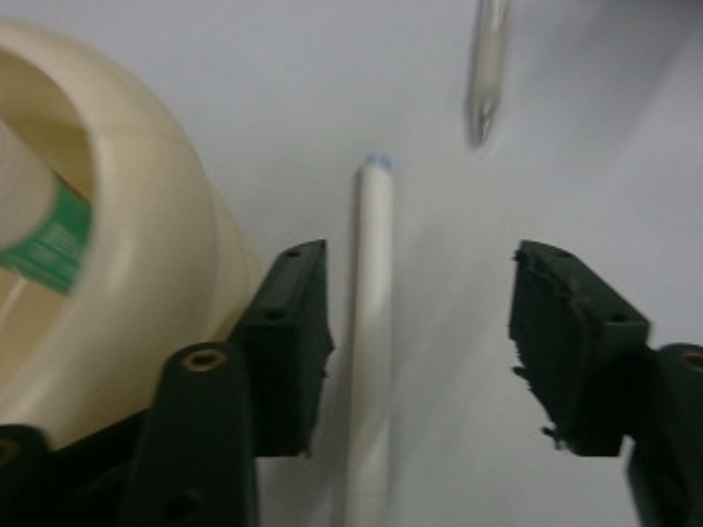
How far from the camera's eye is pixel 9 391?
64mm

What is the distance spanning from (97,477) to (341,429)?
106 mm

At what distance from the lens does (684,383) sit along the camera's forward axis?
62mm

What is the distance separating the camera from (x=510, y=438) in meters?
0.159

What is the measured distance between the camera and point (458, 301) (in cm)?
17.4

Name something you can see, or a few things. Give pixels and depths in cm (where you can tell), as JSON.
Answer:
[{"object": "white pen", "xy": [370, 330], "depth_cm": 16.7}, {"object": "clear pen", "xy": [486, 77]}, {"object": "cream ringed pen holder", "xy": [148, 275], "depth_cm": 8.1}, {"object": "green label", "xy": [47, 247], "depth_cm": 11.0}]

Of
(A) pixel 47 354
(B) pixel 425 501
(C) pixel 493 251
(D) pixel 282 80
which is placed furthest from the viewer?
(D) pixel 282 80

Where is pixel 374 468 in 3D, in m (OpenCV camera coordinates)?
(0.008, 0.067, 0.154)

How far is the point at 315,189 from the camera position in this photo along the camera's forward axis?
0.188 meters

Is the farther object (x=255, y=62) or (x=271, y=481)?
(x=255, y=62)

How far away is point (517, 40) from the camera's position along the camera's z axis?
0.211m

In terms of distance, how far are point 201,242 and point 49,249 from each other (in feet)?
0.140

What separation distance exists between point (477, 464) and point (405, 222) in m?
0.090

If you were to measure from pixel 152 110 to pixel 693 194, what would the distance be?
201 millimetres

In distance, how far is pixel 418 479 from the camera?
155 mm

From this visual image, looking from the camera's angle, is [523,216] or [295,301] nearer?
[295,301]

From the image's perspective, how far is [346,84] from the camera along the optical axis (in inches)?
8.04

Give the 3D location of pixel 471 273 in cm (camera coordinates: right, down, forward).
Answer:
(4.5, 0.4, 17.7)
